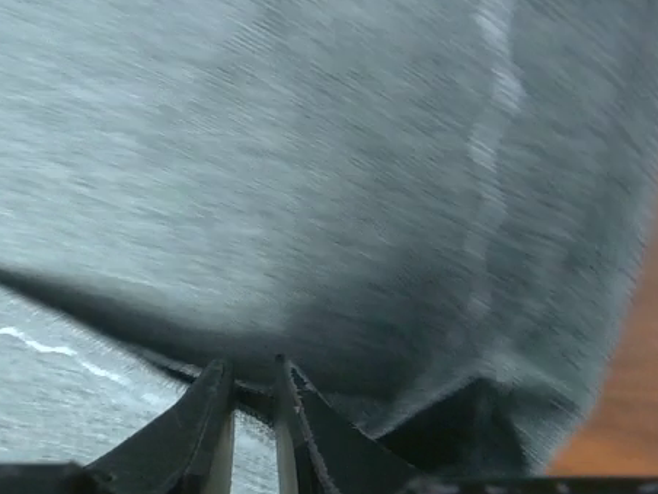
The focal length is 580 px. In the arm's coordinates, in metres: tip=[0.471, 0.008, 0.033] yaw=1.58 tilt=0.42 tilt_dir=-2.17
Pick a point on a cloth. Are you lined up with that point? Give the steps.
Cloth: at (370, 161)
Going straight down, the gripper lands at: (270, 332)
Error right in the picture ≈ 0.023 m
Error up in the picture ≈ 0.056 m
Picture right, in the arm's axes = (cos(yaw), sin(yaw)) = (cos(1.58), sin(1.58)) = (-0.009, 1.000)
Picture up, in the arm's axes = (-sin(yaw), cos(yaw)) = (-1.000, -0.009)
Move = error right × picture right + error up × picture up = 0.023 × (-0.009, 1.000) + 0.056 × (-1.000, -0.009) = (-0.056, 0.022) m
Target = tip + move = (0.471, 0.008) + (-0.056, 0.022) = (0.415, 0.030) m
Length of the move = √((-0.056)² + 0.022²) = 0.060 m
Lined up (within 0.02 m)? 0.060 ≥ 0.02, so no
